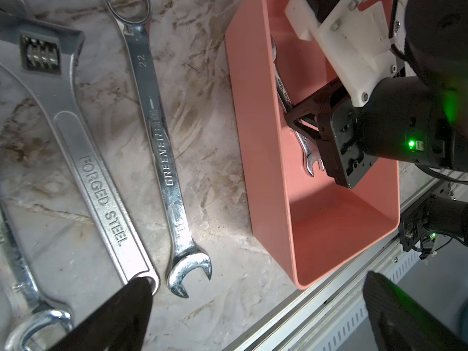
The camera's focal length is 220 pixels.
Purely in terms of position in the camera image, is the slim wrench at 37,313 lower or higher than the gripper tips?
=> Lower
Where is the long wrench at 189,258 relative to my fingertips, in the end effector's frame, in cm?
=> Left 6.5 cm / down 8.8 cm / forward 8.8 cm
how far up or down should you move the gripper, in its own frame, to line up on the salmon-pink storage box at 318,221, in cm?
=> Down 10.3 cm
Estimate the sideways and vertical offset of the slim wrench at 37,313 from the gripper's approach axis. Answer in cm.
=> Left 16.2 cm / down 8.0 cm
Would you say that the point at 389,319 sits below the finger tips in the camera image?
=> Yes
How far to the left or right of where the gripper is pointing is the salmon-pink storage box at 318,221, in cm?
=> Right 7.5 cm
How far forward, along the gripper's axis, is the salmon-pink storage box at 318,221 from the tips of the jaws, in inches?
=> 6.0 in
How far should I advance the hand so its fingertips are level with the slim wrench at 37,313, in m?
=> 0.036 m
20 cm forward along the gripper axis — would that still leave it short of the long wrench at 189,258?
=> No
